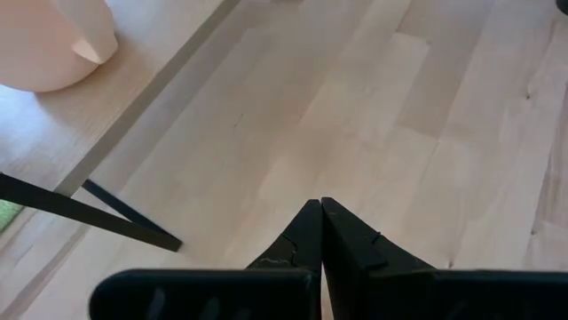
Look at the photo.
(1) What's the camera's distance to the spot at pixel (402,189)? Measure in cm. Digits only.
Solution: 27.7
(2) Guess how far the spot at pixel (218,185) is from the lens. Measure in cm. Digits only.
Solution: 30.2
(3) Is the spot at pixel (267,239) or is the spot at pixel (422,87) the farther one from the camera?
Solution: spot at pixel (422,87)
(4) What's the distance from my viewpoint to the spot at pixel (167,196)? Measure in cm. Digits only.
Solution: 30.4
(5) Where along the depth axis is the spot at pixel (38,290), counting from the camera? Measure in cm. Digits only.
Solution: 27.7
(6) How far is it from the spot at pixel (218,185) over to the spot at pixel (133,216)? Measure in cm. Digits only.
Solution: 9.5
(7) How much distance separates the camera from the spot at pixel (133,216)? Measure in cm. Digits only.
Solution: 29.9
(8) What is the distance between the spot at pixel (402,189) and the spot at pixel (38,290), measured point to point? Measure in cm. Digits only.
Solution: 36.7
